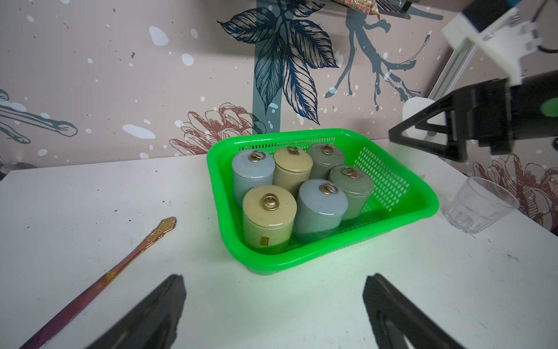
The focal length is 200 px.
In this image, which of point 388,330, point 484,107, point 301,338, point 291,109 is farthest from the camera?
point 291,109

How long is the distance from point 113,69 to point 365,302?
54.3 centimetres

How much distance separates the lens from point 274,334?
24.7 centimetres

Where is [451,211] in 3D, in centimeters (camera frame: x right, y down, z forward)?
(39.1, 8.6, 43.4)

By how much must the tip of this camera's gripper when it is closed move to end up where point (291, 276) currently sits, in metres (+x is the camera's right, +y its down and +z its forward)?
(0.025, 0.104, 0.209)

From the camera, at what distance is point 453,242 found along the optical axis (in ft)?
1.29

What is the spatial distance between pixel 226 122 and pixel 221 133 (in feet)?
0.11

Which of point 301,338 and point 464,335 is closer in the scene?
point 301,338

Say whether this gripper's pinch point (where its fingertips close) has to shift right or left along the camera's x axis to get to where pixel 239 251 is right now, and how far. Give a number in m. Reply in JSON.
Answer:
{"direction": "left", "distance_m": 0.041}

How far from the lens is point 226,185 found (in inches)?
14.99

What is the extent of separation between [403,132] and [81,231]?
494 mm

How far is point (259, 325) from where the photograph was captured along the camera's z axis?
0.25m

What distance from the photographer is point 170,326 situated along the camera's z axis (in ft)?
0.27

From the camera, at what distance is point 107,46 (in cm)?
37.6

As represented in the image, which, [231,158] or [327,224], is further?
[231,158]

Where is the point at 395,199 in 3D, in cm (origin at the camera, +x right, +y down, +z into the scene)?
(24.8, 5.5, 40.3)

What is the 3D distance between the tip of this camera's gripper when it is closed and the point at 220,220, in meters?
0.17

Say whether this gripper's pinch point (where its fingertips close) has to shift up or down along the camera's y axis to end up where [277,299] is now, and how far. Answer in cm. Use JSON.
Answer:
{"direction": "down", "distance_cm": 12.0}

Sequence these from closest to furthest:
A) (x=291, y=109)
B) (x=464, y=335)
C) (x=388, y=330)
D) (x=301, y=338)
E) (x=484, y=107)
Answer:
(x=388, y=330)
(x=484, y=107)
(x=301, y=338)
(x=464, y=335)
(x=291, y=109)

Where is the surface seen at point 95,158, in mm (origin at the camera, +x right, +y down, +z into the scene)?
(-430, -27, 467)

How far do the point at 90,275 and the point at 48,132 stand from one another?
13.37 inches

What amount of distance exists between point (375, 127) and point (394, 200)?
0.43 meters

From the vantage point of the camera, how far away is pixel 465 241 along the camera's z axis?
400 millimetres

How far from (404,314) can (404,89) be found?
822mm

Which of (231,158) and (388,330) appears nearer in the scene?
(388,330)

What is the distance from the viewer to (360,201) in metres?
0.34

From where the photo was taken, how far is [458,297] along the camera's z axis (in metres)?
0.31
